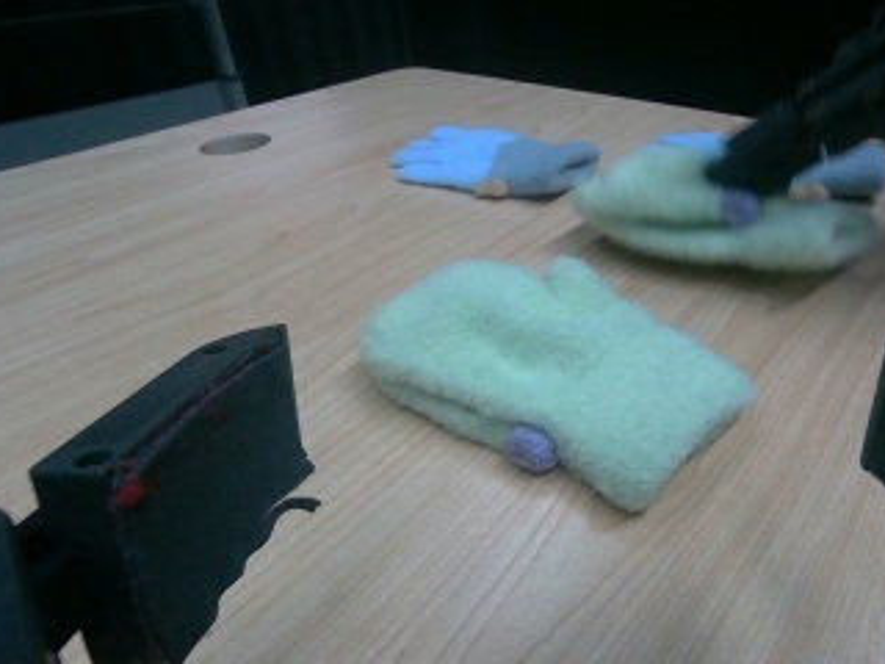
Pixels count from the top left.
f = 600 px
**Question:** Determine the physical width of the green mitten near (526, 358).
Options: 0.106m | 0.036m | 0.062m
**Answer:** 0.106m

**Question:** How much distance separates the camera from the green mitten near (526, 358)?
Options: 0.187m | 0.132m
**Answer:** 0.187m

